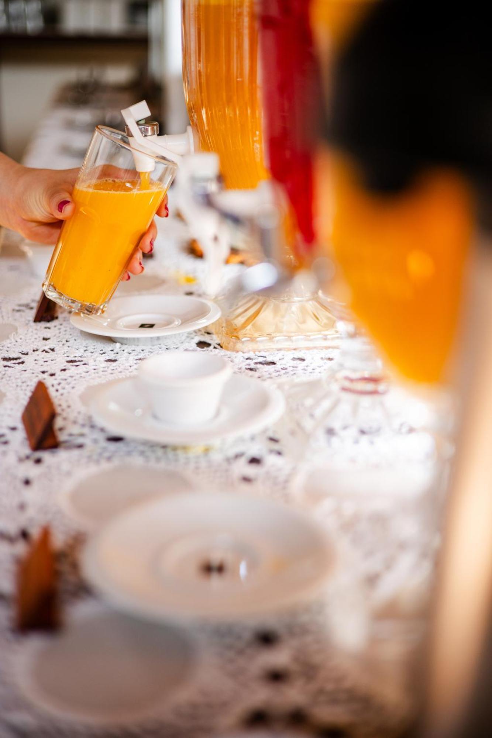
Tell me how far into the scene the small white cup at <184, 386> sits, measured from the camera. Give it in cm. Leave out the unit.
76
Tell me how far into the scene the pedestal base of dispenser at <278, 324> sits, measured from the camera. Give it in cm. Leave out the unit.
100
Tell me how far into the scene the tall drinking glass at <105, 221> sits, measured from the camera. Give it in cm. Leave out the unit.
98
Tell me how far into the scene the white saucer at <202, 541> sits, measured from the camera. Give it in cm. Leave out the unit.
65
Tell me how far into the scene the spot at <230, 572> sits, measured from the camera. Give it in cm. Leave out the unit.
63
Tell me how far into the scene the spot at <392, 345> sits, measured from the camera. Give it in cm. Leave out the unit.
63
